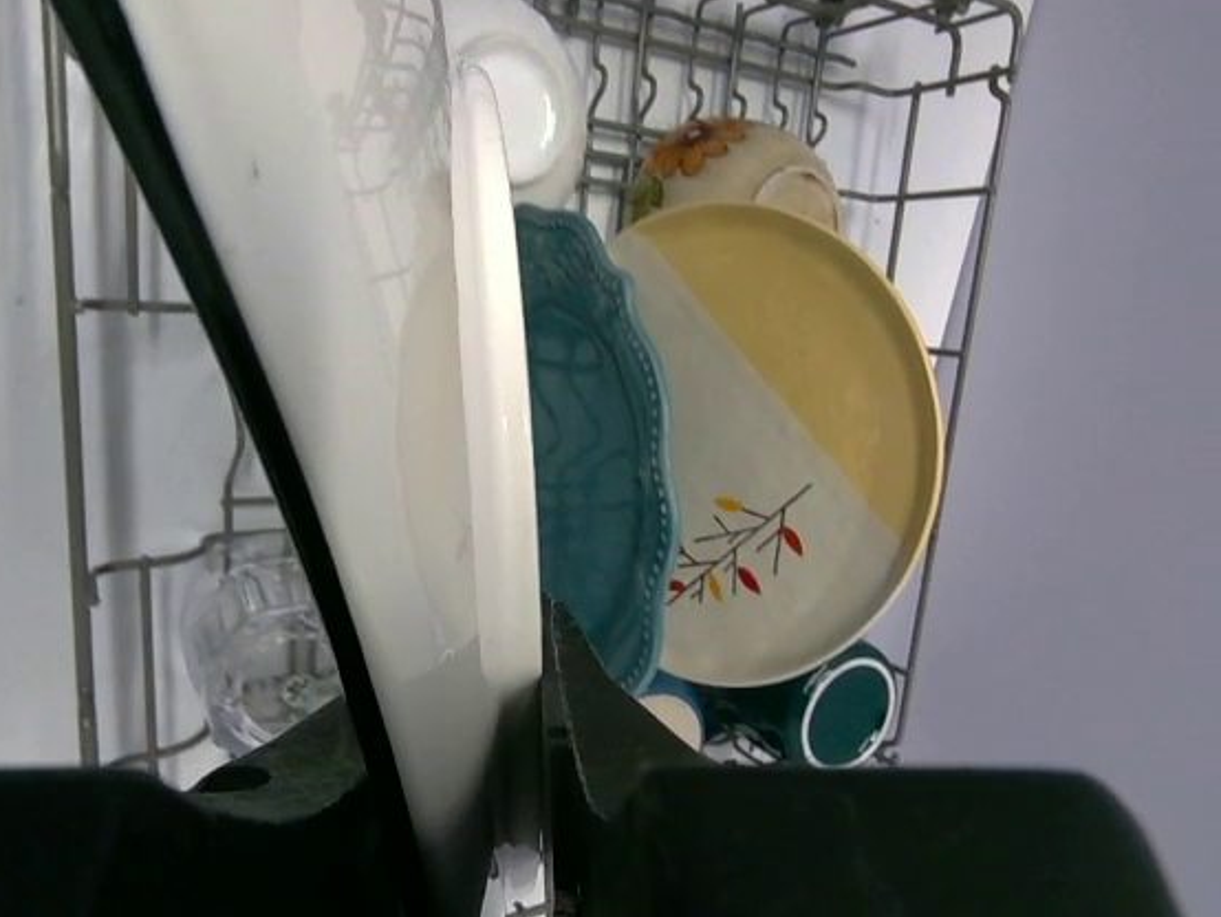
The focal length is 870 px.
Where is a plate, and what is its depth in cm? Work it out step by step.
Position in the image: (807, 417)
Opposite edges: (760, 208), (816, 663)
Size in pixels = sqrt((816 - 760)^2 + (663 - 208)^2) = 458 px
Physical size ≈ 18.6 cm
Distance from the camera = focal length * physical size / size in pixels = 870 * 18.6 / 458 = 35.3 cm
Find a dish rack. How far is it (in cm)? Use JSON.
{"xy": [671, 49], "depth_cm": 43.9}
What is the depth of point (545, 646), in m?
0.114
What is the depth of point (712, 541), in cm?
38.4
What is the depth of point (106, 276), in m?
0.350
